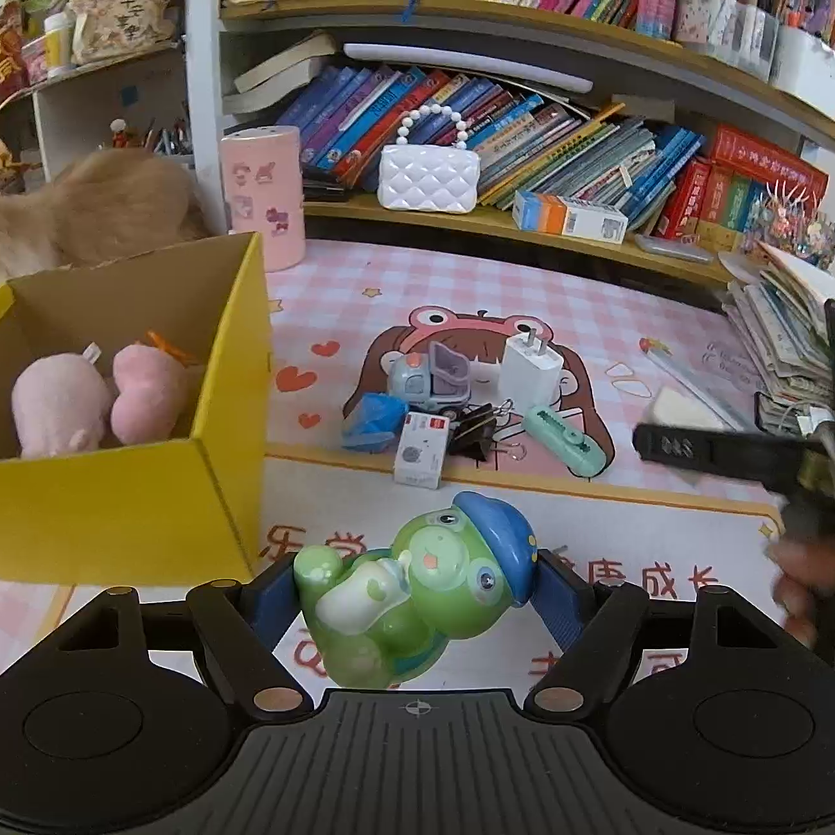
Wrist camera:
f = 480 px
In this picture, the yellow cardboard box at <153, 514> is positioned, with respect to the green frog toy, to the left.
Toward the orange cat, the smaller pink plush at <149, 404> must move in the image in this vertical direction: up.
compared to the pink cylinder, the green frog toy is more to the right in this shot.
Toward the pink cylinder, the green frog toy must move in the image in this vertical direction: up.
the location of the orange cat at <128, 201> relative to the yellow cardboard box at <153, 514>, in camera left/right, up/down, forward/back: 0.234 m to the left, 0.327 m up and 0.256 m forward
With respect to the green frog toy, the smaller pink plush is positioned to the left in the frame.
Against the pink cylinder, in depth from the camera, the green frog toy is closer.
